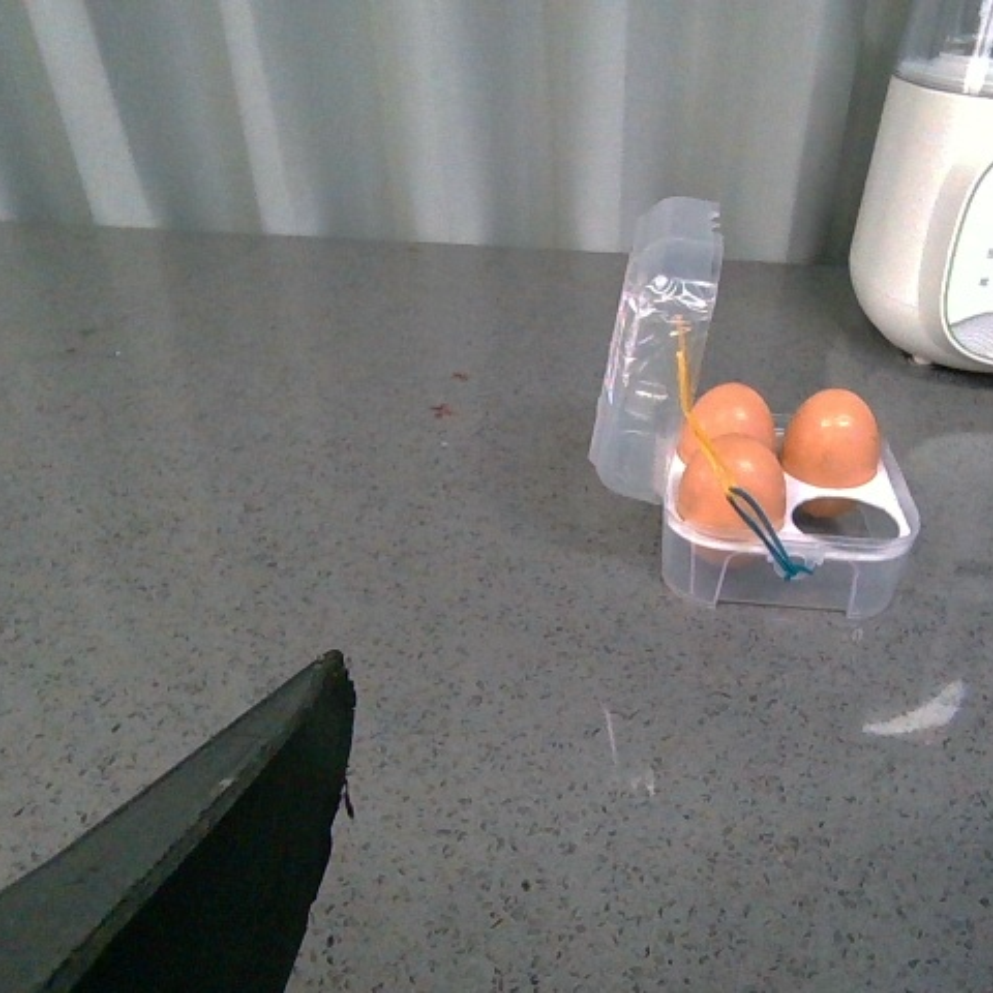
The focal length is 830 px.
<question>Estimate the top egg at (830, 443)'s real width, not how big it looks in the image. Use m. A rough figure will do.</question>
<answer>about 0.04 metres</answer>
